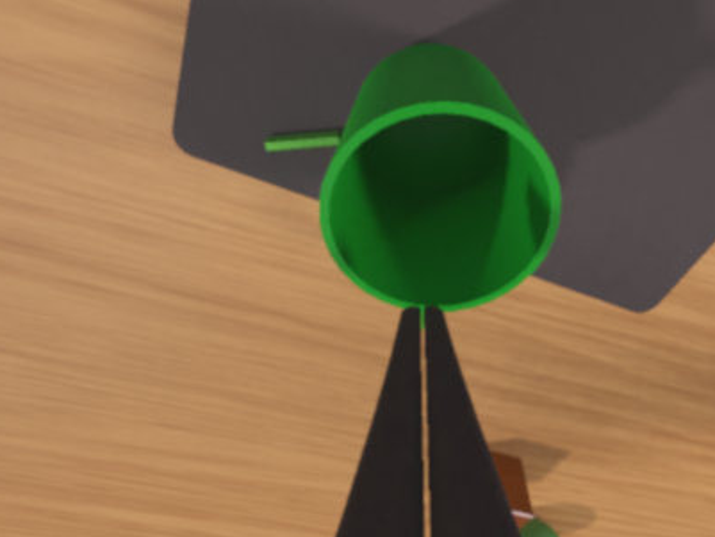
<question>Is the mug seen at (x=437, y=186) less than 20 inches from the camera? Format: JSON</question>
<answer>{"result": true}</answer>
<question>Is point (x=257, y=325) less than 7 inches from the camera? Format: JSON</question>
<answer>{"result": false}</answer>
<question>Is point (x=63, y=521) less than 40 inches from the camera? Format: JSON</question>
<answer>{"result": true}</answer>
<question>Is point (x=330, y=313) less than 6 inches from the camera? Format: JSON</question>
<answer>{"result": false}</answer>
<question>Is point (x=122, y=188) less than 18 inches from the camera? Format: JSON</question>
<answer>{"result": true}</answer>
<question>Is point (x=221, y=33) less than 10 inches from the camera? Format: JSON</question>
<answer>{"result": true}</answer>
